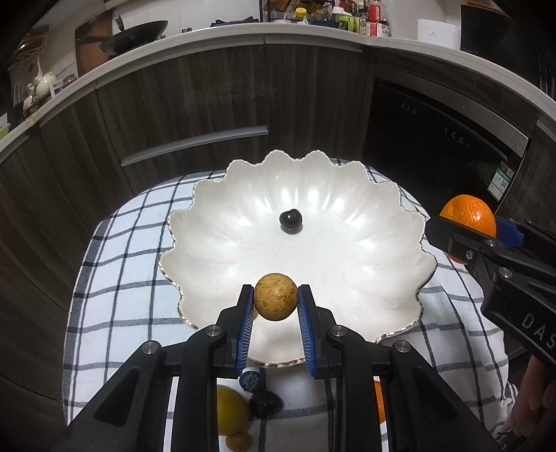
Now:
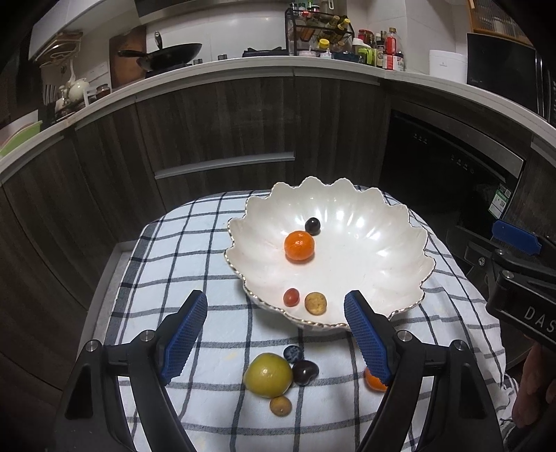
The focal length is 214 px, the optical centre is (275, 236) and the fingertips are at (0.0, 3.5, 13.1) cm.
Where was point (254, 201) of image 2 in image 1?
[205, 185]
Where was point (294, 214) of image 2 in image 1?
[256, 197]
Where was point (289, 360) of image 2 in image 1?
[246, 389]
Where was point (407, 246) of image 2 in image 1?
[398, 234]
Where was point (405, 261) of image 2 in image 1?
[395, 254]
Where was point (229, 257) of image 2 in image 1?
[164, 263]
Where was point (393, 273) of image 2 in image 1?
[380, 270]
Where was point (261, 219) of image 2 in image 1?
[215, 207]
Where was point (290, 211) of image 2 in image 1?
[251, 194]
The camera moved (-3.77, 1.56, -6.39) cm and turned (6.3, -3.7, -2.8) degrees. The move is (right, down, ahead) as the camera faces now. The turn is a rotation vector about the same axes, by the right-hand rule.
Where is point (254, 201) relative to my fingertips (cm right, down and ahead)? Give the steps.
Same point in image 1: (205, 185)
Lens distortion: too large to triangulate
Estimated depth: about 33.5 cm
Right of the camera = (x - centre x) * depth / focal length = (254 - 275) * 33.5 / 214 = -3.3 cm
Down from the camera = (y - centre y) * depth / focal length = (201 - 236) * 33.5 / 214 = -5.5 cm
From the fingertips = (right, down, depth) - fingertips = (-3.3, -5.5, 33.5) - (0.0, 3.5, 13.1) = (-3.3, -9.0, 20.4) cm
Between the fingers? no
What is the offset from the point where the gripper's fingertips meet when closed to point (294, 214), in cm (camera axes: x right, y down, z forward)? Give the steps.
Same point in image 1: (256, 197)
Lens distortion: small
Corrected for the turn = (256, 197) rotated by (-6.3, 3.7, 2.8) degrees = (271, 220)
Disparity in x = 271 - 294 = -23 px
Pixels from centre = 271 - 275 = -4 px
Depth = (focal length * move right - pixels from centre * move ahead) / disparity = (214 * (-3.77) - (-4) * (-6.39)) / (-23) = (-806.78 - 25.56) / (-23) = -832.34 / (-23) = 36.2 cm
Right of the camera = (x - centre x) * depth / focal length = (294 - 275) * 36.2 / 214 = 3.2 cm
Down from the camera = (y - centre y) * depth / focal length = (214 - 236) * 36.2 / 214 = -3.7 cm
From the fingertips = (right, down, depth) - fingertips = (3.2, -3.7, 36.2) - (0.0, 3.5, 13.1) = (3.2, -7.2, 23.1) cm
Between the fingers? no
